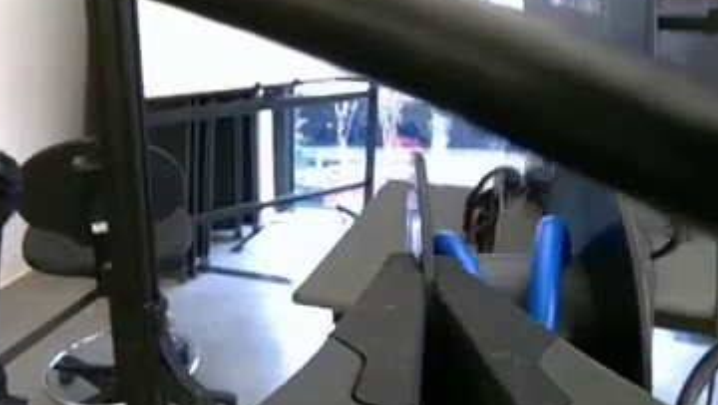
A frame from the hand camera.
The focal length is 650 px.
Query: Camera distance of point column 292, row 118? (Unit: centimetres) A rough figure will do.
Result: 348cm.
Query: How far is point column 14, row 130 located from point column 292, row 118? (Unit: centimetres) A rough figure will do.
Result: 134cm.
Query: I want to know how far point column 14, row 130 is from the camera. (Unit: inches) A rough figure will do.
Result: 116in.
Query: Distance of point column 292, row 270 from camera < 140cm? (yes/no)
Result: No.
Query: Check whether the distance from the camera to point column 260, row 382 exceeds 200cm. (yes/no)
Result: Yes.
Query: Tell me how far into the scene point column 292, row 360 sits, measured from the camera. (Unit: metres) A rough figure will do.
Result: 2.55m.
